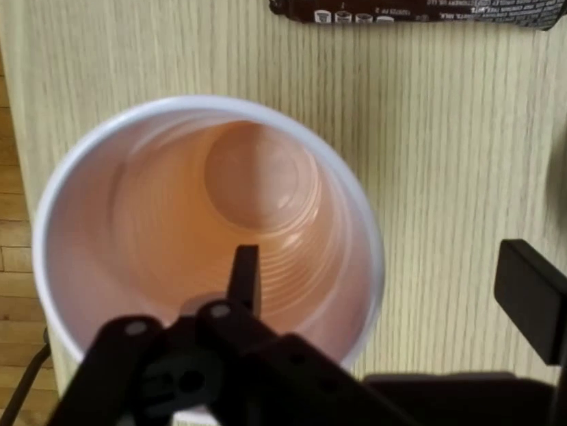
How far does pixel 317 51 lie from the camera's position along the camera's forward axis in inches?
8.93

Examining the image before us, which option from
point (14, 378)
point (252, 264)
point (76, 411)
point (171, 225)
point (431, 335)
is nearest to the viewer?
point (76, 411)

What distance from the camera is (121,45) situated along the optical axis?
232 mm

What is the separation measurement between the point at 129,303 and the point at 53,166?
12.0cm

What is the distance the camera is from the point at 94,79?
23.7 centimetres

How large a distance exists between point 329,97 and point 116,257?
0.12 metres

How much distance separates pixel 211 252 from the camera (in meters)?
0.22

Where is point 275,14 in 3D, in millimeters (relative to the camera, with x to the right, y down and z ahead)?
(-4, -86, 220)

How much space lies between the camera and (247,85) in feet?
0.76

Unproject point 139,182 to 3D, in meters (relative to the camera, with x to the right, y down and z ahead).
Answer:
(-0.049, -0.010, 0.173)

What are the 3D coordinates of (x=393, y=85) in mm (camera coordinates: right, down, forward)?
(50, -58, 228)

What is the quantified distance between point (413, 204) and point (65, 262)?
0.16 metres

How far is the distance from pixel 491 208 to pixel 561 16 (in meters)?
0.09

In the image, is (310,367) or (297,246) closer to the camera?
(310,367)

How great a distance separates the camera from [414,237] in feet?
0.81

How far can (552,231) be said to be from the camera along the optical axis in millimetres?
241

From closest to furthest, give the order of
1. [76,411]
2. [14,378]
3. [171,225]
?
[76,411] < [171,225] < [14,378]

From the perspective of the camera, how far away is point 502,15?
0.20 metres

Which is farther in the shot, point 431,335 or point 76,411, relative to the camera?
point 431,335

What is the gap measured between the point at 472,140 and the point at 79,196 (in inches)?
6.83

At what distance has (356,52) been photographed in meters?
0.23

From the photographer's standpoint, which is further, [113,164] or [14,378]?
[14,378]

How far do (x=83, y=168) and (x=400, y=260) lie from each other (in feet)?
0.54
